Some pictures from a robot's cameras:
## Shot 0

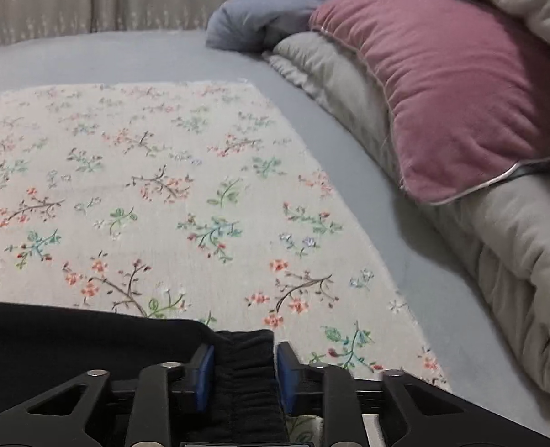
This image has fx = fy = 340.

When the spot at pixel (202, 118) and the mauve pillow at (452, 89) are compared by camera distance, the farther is the spot at pixel (202, 118).
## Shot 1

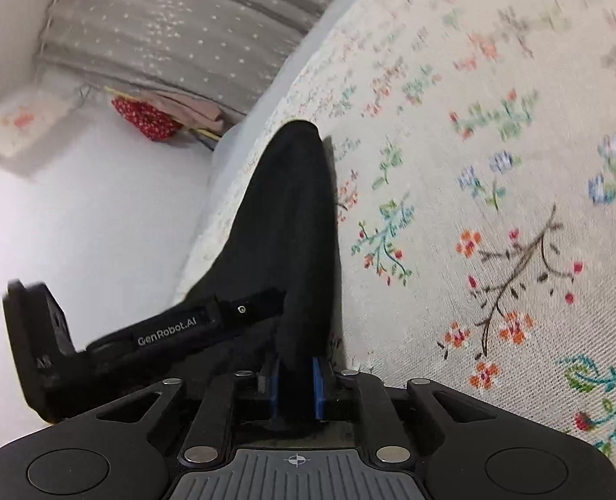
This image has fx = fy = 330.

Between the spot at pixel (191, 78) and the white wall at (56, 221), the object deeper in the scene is the spot at pixel (191, 78).
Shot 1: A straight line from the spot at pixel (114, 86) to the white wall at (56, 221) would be 52 in long.
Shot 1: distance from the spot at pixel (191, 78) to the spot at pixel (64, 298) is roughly 70 in
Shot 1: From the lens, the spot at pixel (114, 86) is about 81 in away.
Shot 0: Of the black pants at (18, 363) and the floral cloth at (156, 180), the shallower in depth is the black pants.
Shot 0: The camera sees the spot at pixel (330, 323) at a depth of 7 in.
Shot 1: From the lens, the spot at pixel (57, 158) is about 66 in away.
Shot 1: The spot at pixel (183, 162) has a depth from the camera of 91 in.
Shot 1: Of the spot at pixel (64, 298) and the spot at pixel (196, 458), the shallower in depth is the spot at pixel (196, 458).
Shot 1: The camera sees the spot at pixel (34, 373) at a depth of 5 in.
